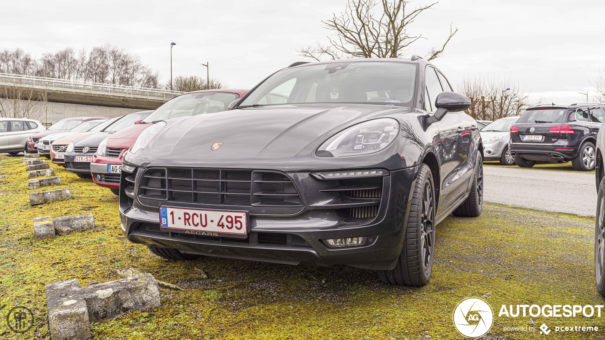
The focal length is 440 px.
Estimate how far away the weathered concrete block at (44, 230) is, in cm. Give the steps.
Edges: (44, 216), (44, 239)
True size ≈ 19.3 cm
Size in the image = 239 − 216 = 23 px
Depth = focal length × true size / size in the image = 440 × 19.3 / 23 = 369.2 cm
